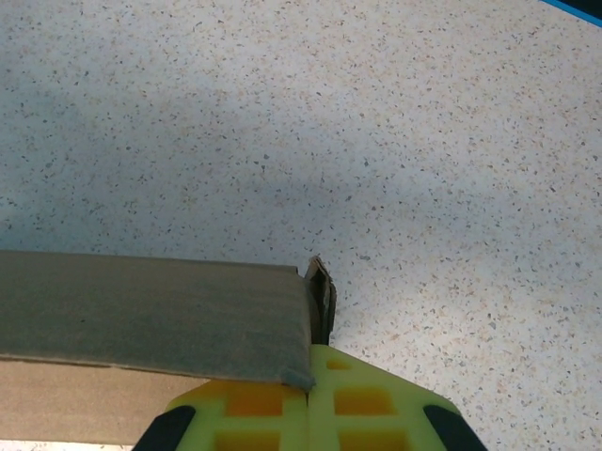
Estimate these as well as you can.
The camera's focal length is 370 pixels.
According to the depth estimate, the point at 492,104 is 300 millimetres from the camera.
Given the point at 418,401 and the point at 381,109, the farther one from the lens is the point at 381,109.
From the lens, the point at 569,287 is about 266 millimetres away.
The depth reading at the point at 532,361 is 254 millimetres.
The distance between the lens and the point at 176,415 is 61 millimetres.
